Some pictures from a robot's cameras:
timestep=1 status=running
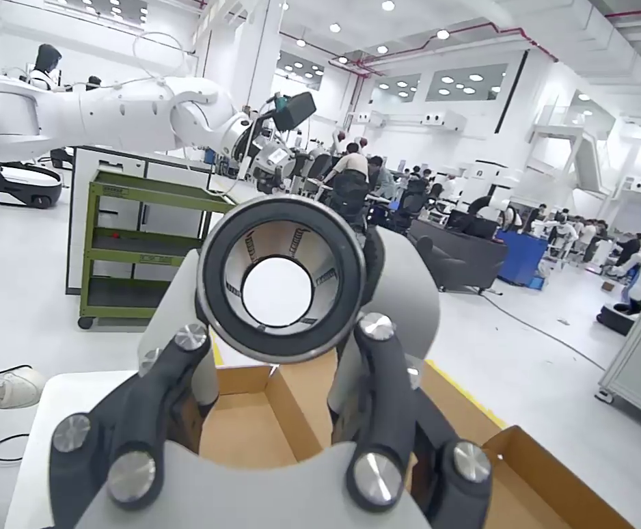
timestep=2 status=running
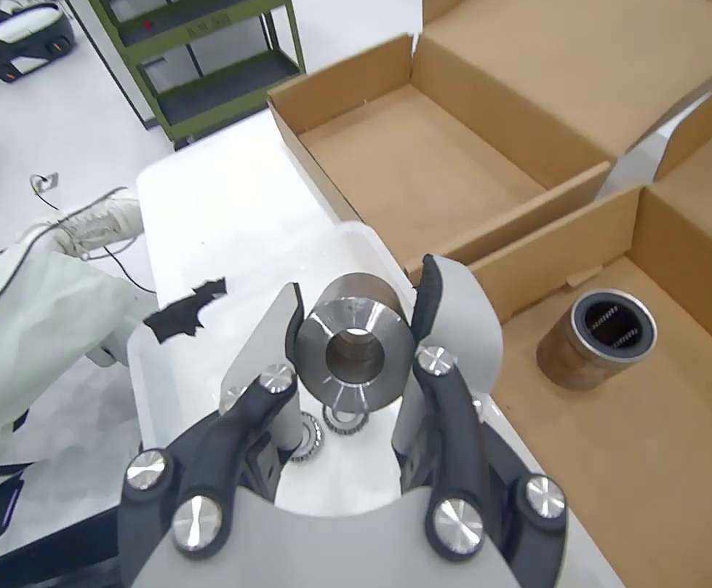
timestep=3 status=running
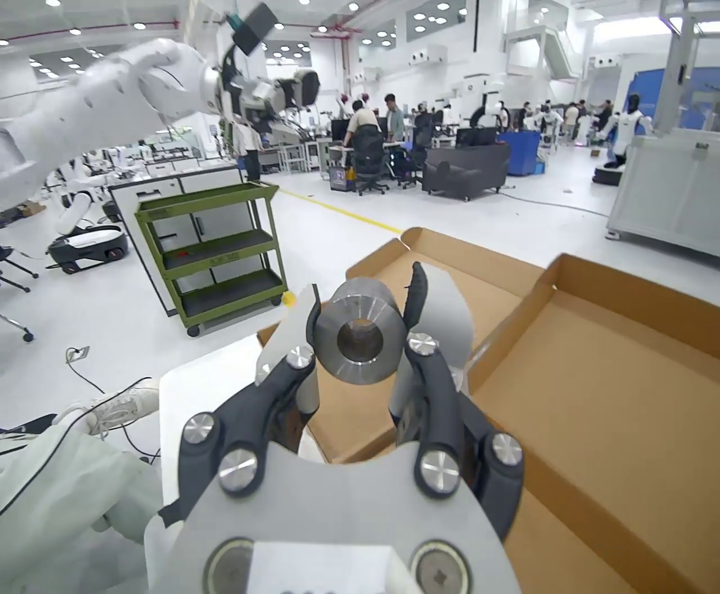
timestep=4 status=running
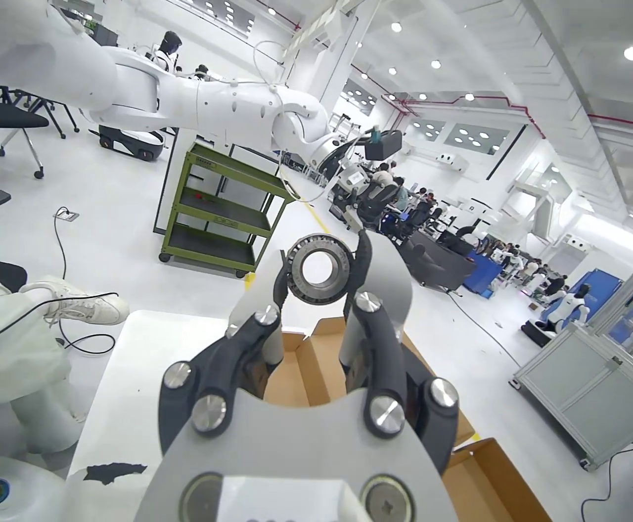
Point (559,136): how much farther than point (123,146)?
Around 0.93 m, I think.
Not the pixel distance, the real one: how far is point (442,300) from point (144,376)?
Approximately 3.19 m.
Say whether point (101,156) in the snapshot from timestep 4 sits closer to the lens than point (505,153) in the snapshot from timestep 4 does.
yes
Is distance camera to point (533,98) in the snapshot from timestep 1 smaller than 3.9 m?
no
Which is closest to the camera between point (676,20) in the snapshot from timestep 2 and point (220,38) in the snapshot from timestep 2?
Closer: point (676,20) in the snapshot from timestep 2
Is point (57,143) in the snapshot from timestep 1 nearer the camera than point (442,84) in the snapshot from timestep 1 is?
yes
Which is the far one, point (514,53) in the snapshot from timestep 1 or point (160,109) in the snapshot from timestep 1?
Point (514,53) in the snapshot from timestep 1 sits farther back.
